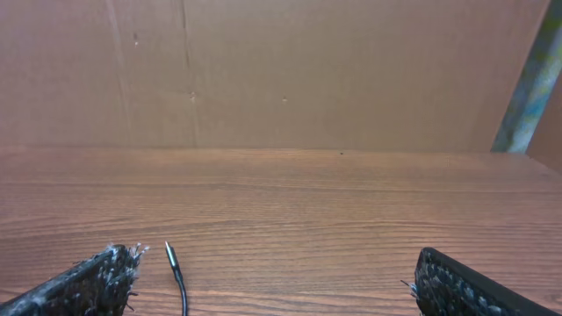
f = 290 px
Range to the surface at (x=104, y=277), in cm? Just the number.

7.8

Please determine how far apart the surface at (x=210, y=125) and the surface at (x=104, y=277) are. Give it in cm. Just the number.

56.7

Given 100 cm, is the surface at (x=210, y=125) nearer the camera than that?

yes

